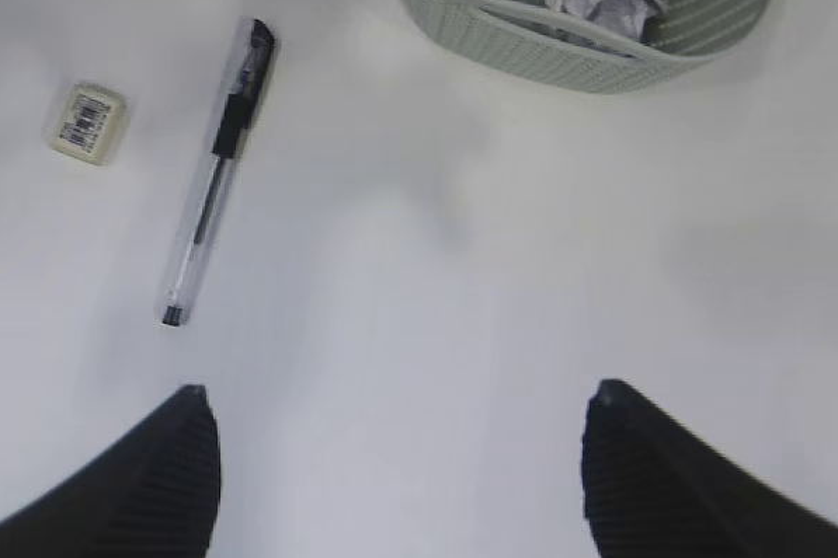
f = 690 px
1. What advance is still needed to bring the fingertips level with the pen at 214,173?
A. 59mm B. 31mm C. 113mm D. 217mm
D.
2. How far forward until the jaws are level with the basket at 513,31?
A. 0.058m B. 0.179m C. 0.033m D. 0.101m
B.
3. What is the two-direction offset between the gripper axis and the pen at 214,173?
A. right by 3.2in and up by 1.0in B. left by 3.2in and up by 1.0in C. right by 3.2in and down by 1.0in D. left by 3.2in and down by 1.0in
D.
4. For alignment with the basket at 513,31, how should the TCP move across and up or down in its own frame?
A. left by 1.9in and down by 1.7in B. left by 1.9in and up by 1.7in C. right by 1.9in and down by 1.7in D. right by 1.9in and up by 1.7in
D.
